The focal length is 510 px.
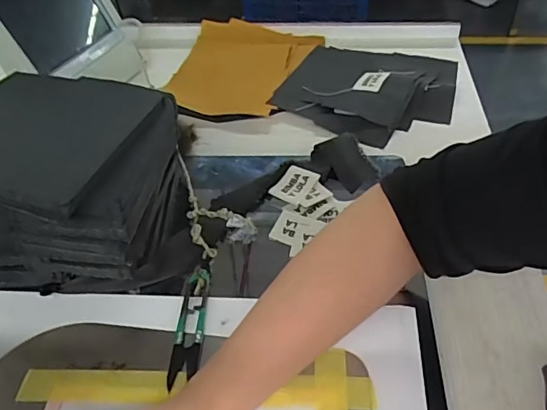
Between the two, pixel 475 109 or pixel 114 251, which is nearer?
pixel 114 251

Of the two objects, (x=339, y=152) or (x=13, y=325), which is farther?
(x=339, y=152)

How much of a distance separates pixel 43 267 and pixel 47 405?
0.11 meters

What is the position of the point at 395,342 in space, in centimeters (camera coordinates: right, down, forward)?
(9.8, 11.0, 40.8)

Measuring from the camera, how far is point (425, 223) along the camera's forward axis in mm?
316

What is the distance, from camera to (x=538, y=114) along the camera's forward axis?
224.4 centimetres

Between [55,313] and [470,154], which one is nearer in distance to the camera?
[470,154]

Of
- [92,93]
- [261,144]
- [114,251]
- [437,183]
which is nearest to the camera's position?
[437,183]

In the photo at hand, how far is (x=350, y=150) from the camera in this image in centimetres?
55.0

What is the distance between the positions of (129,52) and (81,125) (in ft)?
0.94

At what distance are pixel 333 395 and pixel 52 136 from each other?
0.31m

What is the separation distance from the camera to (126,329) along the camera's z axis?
1.421 ft

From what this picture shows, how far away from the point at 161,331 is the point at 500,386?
27.8 centimetres

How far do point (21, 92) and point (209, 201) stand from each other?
0.649 feet

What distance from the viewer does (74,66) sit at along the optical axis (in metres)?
0.67

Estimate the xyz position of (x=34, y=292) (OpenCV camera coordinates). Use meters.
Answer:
(-0.202, 0.074, 0.451)

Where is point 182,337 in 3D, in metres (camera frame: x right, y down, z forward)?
(-0.073, 0.106, 0.421)

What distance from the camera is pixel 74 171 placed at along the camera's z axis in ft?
1.35

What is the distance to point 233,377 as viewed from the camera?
13.60 inches

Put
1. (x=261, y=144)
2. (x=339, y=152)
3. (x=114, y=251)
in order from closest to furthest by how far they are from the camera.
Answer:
(x=114, y=251) → (x=339, y=152) → (x=261, y=144)

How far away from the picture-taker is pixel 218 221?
0.49m

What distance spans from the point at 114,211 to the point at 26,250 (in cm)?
9.1

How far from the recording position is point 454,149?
349 mm
